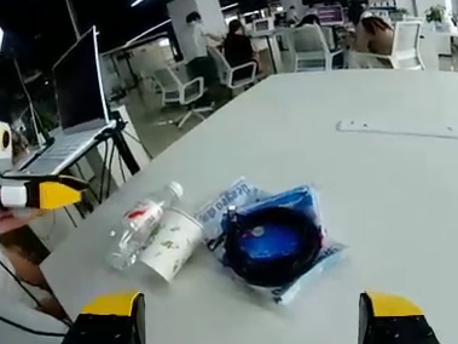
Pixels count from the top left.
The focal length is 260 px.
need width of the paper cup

5.2 cm.

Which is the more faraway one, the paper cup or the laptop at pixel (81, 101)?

The laptop.

